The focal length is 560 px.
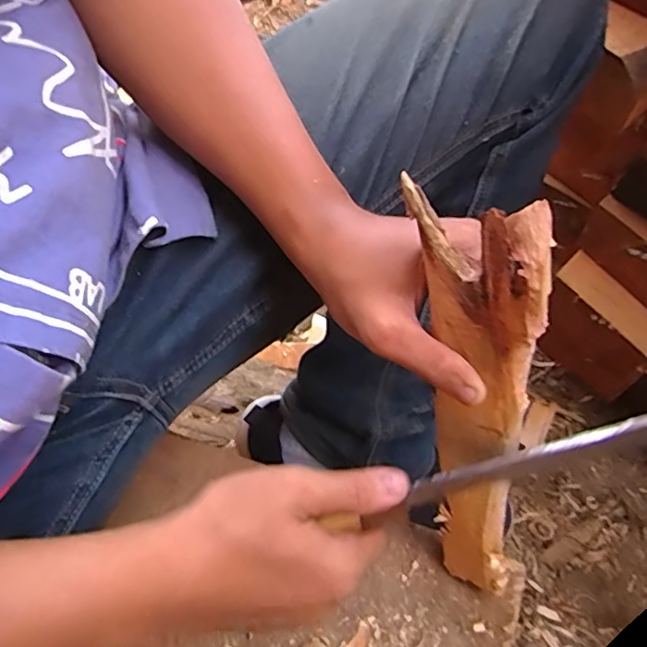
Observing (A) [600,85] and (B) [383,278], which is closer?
(B) [383,278]

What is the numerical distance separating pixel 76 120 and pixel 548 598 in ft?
2.151

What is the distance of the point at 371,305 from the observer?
266 millimetres

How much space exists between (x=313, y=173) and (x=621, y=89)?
1.001ft

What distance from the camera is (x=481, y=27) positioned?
0.332m

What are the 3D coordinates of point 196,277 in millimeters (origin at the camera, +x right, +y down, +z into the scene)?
(-70, -25, 308)

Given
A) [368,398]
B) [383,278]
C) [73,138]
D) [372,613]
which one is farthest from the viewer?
[368,398]

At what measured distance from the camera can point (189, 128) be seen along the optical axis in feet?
0.952

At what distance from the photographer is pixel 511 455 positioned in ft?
0.896

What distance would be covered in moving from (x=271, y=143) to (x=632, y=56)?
0.314 meters

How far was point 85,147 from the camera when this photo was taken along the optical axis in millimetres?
238

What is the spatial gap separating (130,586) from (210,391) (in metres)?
0.417

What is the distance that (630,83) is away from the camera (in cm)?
42.9

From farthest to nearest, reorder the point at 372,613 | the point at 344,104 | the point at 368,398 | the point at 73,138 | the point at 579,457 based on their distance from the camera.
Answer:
the point at 579,457 → the point at 368,398 → the point at 372,613 → the point at 344,104 → the point at 73,138

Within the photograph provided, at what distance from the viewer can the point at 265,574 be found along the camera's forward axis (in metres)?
0.240

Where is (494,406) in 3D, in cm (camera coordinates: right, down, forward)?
(8.3, 4.0, 27.0)

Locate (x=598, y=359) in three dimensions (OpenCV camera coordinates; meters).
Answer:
(0.302, 0.039, 0.616)

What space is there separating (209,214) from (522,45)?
0.213 m

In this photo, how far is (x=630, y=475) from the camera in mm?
688

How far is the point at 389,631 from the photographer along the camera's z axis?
371 millimetres

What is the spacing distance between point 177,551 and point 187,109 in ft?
0.687

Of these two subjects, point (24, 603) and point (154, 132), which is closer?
point (24, 603)

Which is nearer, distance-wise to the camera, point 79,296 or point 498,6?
point 79,296
